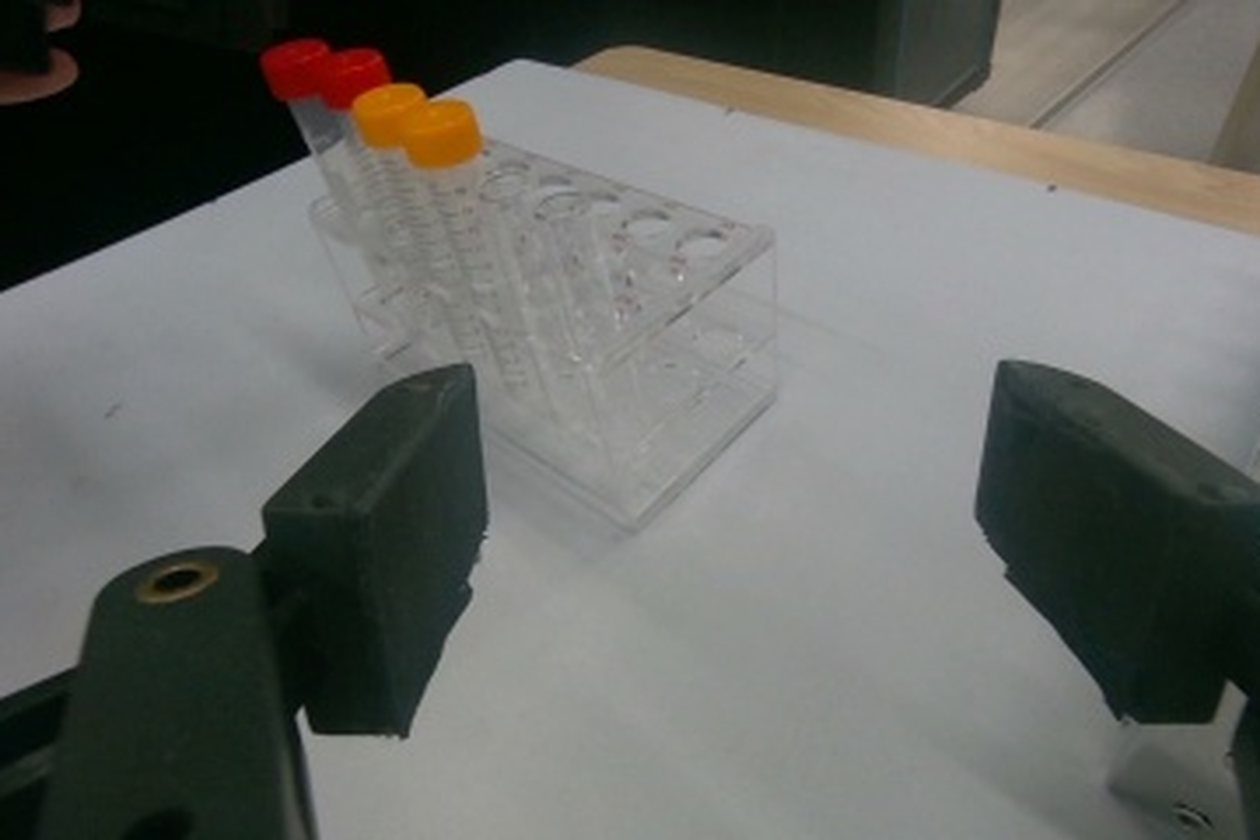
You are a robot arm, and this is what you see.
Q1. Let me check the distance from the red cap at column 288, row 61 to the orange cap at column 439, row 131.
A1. Approx. 7.3 centimeters

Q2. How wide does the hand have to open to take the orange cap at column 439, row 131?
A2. Approx. 2.1 centimeters

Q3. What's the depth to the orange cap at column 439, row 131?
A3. Approx. 19.9 centimeters

